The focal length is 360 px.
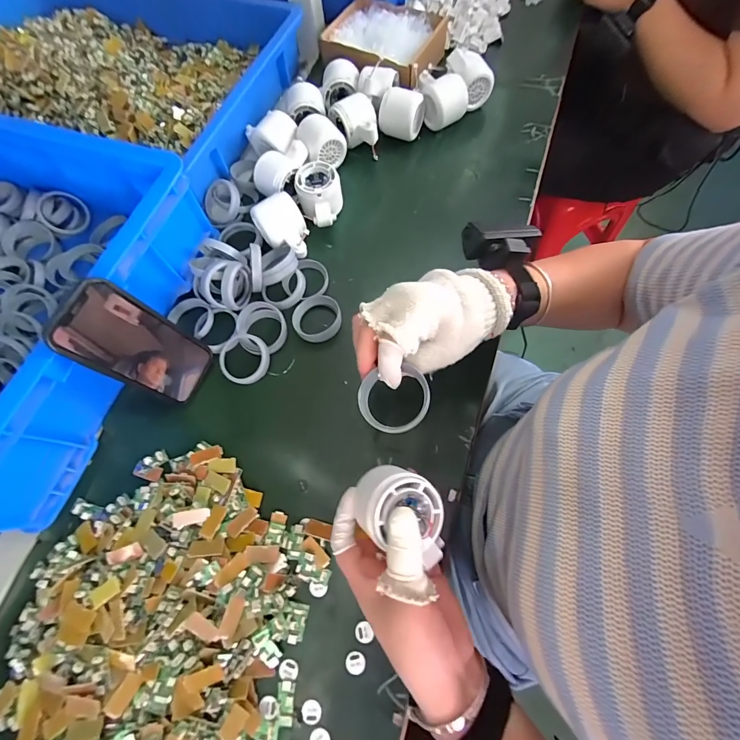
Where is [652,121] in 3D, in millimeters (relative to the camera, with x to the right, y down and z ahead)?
(542, -477, 691)

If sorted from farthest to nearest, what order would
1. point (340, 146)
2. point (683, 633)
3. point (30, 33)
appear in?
1. point (30, 33)
2. point (340, 146)
3. point (683, 633)

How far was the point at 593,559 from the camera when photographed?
22.5 cm

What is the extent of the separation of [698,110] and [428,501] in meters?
0.84

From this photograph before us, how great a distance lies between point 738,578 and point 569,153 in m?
0.81

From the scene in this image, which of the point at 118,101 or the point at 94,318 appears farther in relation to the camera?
the point at 118,101

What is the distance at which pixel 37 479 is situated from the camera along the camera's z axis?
362mm

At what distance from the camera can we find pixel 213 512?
1.224 feet

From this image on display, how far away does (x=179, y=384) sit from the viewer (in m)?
0.41

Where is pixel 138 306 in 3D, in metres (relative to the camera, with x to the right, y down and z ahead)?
(-0.233, -0.064, 0.363)

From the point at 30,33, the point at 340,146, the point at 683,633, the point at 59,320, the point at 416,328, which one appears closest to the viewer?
the point at 683,633

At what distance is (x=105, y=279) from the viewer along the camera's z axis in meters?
0.34

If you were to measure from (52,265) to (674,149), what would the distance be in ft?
3.67

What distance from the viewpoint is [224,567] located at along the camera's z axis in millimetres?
341

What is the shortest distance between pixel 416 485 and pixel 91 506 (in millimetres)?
367

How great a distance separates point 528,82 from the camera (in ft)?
1.97

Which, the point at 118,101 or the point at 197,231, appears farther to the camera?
the point at 118,101

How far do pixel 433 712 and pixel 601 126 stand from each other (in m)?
0.95

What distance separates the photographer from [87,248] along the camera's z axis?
492 mm

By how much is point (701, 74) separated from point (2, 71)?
1143 millimetres

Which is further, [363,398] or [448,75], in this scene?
[448,75]

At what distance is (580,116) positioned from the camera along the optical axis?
0.71 meters

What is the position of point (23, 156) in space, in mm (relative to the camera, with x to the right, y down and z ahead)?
(-460, -283, 478)
